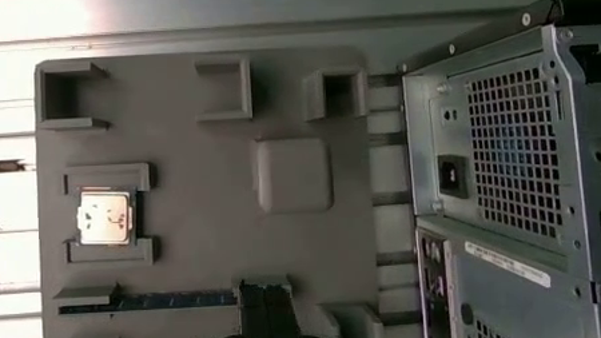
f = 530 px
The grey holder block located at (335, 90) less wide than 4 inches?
yep
